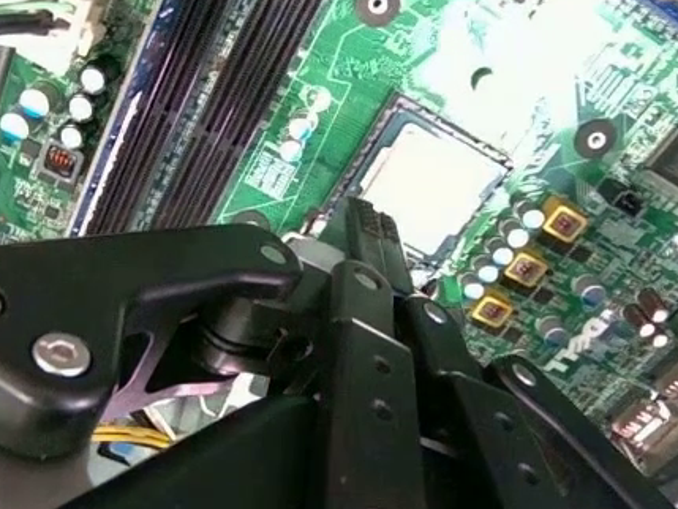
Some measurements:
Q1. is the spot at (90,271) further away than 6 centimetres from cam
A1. Yes.

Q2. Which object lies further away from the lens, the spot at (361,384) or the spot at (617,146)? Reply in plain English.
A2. It's the spot at (617,146).

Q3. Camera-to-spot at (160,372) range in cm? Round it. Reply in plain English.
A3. The depth is 10 centimetres.

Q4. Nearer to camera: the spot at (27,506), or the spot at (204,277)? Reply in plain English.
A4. I'd say the spot at (27,506).

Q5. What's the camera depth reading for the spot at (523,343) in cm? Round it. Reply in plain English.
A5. Around 22 centimetres.

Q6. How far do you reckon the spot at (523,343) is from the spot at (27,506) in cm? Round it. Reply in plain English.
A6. Straight line: 19 centimetres.

